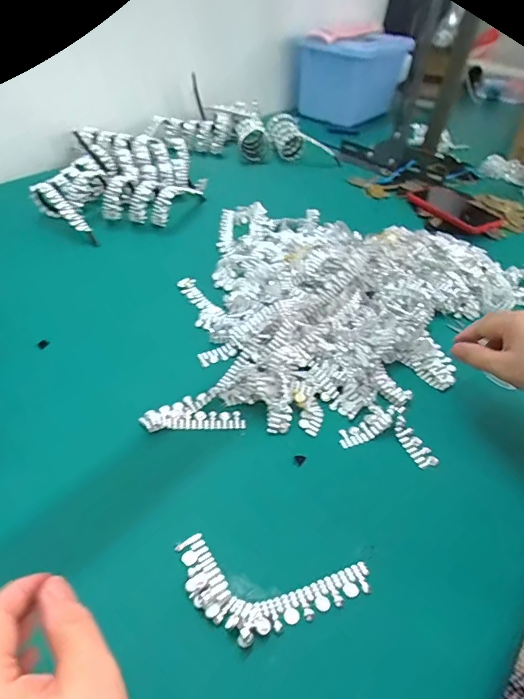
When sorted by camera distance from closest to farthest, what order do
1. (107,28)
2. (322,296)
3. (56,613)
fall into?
(56,613)
(322,296)
(107,28)

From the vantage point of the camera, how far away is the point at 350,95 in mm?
1121

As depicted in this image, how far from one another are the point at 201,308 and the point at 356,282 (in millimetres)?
196

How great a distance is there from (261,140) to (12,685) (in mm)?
945

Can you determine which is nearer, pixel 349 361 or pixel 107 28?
pixel 349 361

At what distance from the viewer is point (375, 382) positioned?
0.463 m

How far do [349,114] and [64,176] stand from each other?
0.759 meters

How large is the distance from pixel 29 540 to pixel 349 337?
36.4 centimetres

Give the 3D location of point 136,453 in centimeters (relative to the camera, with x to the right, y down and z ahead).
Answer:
(-12.0, 9.9, 41.9)

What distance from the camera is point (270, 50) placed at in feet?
3.455

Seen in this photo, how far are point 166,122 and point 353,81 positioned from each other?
537 millimetres

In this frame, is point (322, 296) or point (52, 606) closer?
point (52, 606)

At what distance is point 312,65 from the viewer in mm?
1060

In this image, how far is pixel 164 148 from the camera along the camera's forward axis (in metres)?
0.765

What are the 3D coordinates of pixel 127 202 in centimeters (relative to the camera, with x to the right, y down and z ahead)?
(-20.4, -22.2, 66.2)

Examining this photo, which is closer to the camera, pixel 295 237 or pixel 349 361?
pixel 349 361

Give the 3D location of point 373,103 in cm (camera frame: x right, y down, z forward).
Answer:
(29.0, -63.8, 113.7)

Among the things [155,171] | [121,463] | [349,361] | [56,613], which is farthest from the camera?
[155,171]

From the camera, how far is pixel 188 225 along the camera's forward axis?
0.744 metres

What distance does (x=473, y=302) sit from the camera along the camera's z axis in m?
0.568

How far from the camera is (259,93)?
1.122 m

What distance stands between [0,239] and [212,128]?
1.484ft

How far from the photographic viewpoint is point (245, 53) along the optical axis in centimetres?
107.8
